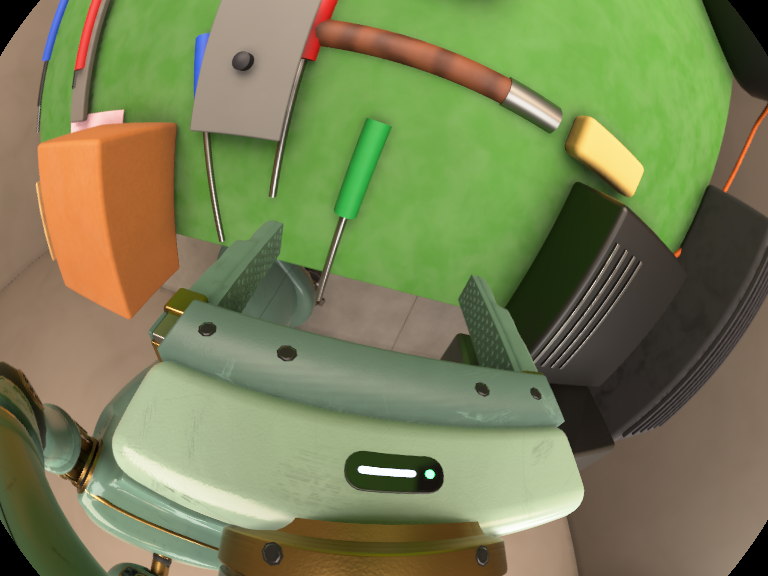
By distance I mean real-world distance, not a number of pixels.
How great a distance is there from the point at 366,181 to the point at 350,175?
0.059 ft

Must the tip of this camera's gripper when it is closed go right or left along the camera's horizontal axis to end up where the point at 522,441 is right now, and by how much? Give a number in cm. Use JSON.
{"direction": "right", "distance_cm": 3.8}

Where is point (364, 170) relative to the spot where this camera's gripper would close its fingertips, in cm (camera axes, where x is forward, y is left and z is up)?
(10.7, 1.6, 10.6)

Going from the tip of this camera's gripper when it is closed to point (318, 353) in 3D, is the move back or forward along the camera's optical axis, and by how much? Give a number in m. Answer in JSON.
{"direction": "back", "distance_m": 0.092}

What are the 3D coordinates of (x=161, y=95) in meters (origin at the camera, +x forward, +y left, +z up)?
(0.194, 0.280, 0.242)

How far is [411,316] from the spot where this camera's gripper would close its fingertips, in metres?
1.241

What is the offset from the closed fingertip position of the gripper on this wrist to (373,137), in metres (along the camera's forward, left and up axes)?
(0.087, 0.006, 0.135)

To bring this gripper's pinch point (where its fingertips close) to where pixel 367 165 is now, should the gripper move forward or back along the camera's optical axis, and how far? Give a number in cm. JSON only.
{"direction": "forward", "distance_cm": 10.4}

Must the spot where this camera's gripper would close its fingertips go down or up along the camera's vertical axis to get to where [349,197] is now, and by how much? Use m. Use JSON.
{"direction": "up", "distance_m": 0.082}

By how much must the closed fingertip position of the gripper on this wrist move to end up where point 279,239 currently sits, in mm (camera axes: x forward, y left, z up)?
(-15, 52, 12)

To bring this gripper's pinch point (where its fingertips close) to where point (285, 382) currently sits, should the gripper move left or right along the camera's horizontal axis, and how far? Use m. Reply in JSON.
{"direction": "left", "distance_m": 0.016}

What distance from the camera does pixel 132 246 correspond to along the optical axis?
8.41 inches

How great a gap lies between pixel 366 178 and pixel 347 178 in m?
0.020

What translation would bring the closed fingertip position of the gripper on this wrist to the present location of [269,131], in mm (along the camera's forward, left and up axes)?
(65, 108, 139)

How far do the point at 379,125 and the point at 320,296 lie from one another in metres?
0.228

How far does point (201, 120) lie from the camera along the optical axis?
20.1cm

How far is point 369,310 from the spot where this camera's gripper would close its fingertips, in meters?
1.210

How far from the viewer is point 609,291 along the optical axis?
9.29 inches

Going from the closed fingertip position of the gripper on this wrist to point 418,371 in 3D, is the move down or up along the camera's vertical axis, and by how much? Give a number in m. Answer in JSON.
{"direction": "down", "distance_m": 0.035}

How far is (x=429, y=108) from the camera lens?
232 mm
